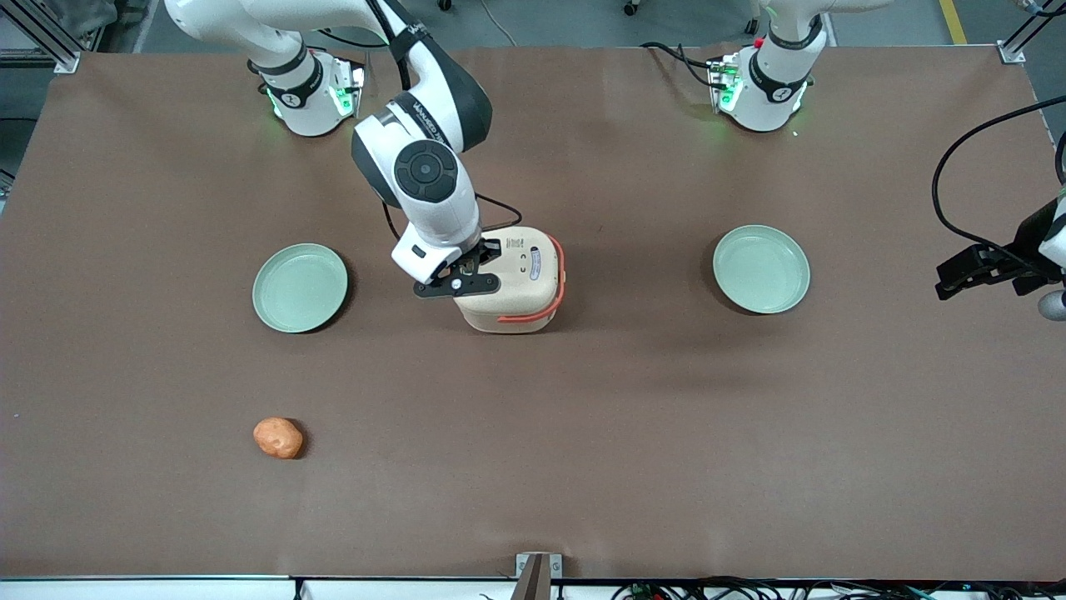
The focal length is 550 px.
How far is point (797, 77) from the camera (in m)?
1.125
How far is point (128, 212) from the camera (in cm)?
123.6
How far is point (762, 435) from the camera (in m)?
1.034
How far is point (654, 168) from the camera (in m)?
1.251
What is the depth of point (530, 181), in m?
1.240
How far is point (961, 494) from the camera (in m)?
0.994
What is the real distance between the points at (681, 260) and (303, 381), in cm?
81.2
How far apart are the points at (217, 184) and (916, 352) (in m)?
1.534
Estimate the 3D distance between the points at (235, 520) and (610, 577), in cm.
68.3
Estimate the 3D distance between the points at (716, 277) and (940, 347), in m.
0.451
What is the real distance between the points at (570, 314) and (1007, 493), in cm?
85.4
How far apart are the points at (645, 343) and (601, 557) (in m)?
0.404
